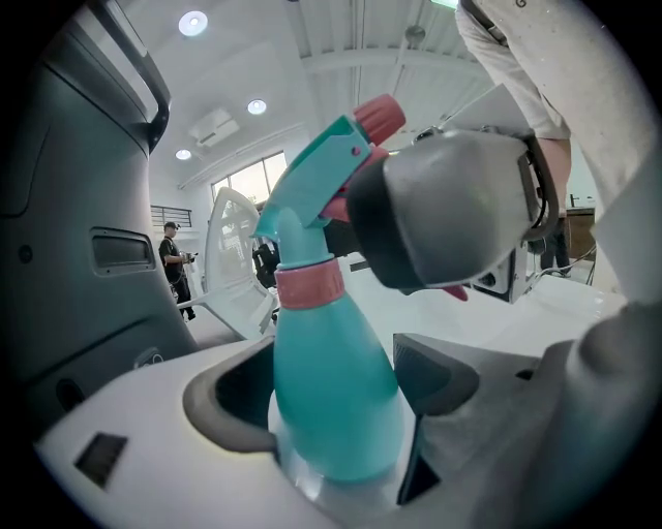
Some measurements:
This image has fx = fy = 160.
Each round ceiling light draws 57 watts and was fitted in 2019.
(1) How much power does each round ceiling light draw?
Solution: 57 watts
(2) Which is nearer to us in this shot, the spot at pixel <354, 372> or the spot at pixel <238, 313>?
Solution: The spot at pixel <354, 372>.
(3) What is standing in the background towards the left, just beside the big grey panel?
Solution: It is a person in dark clothes and a cap.
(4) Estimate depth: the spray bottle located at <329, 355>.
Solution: 7.0 centimeters.
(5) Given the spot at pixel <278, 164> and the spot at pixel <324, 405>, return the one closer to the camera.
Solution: The spot at pixel <324, 405>.
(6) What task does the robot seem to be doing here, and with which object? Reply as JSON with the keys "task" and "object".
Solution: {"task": "gripping or handling an object", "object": "spray bottle"}
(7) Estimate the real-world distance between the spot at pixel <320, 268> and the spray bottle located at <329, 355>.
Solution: 4.5 centimeters.
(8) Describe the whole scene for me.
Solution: A wide-angle view shows robot grippers around a teal spray bottle with a pink collar and nozzle. Behind it is a bright white room with round ceiling lights and a window. A person in dark clothes stands in the background on the left, and part of another person is visible on the right.
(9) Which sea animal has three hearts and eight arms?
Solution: An octopus has three hearts and eight arms.
